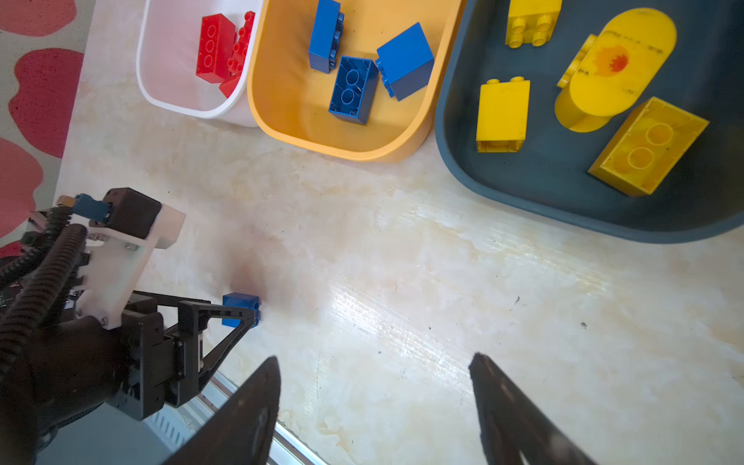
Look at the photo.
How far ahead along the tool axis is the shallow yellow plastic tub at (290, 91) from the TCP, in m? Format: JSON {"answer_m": 0.229}
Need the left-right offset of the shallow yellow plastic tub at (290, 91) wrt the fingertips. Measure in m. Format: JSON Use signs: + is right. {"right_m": -0.082}
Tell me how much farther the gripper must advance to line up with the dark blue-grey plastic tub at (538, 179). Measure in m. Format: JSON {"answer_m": 0.131}
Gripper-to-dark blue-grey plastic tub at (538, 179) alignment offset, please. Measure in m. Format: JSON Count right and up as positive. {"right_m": 0.128, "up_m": 0.025}
